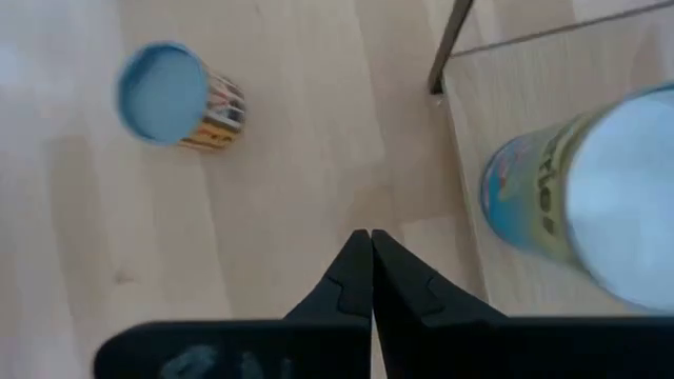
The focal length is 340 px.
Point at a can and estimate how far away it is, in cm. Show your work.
Location: (181, 103)
Endpoints: (175, 145), (188, 50)
Apparent span = √((188 - 175)² + (145 - 50)²) = 96 px
True span ≈ 6.0 cm
Depth = focal length × true span / apparent span = 340 × 6.0 / 96 = 21.2 cm
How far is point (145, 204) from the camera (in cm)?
27.4
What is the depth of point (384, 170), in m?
0.245
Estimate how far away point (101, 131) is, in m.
0.281
